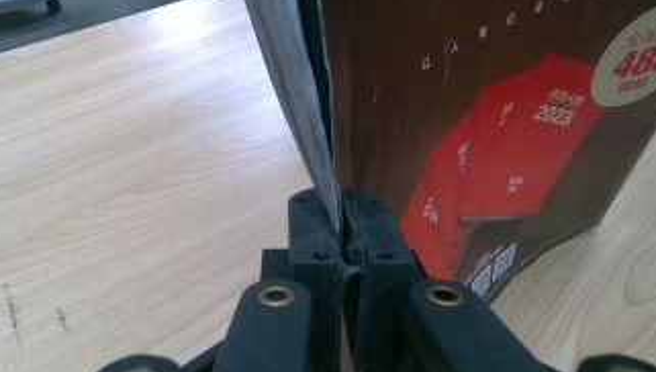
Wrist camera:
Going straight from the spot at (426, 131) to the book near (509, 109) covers 5.1 centimetres.
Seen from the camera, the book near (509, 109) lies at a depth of 16.2 centimetres.
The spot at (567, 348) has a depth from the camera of 22.0 centimetres.
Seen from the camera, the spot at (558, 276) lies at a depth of 25.0 centimetres.
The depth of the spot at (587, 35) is 16.1 centimetres.
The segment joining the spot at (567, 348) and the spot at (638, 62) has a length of 13.1 centimetres.
